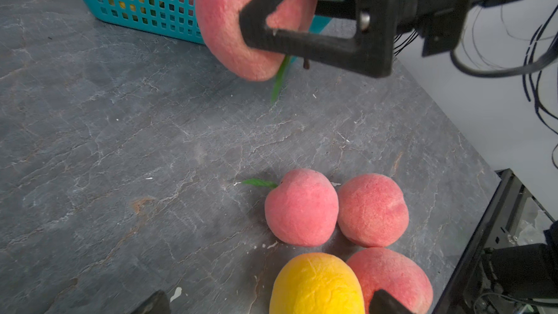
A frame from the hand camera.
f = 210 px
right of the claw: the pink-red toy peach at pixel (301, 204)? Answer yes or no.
yes

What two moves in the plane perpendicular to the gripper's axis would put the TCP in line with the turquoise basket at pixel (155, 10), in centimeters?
14 centimeters to the left; 14 centimeters up

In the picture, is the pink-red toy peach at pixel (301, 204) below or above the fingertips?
above

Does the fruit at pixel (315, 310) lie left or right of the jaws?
right

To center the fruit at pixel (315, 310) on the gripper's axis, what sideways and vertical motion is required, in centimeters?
3 centimeters to the right; 5 centimeters down

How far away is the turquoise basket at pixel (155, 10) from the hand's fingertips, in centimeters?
32 centimeters

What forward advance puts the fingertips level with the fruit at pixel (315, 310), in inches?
1 inch

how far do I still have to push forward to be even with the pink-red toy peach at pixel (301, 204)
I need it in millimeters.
93 millimeters

